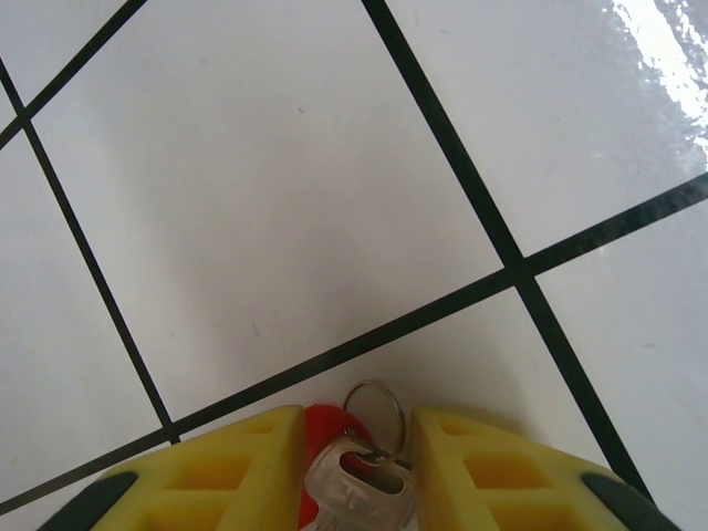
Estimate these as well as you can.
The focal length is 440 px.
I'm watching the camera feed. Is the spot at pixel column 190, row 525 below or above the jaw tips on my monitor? below
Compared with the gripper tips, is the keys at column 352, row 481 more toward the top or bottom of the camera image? bottom
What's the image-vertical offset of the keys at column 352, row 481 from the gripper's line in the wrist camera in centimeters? 1.0 centimetres down
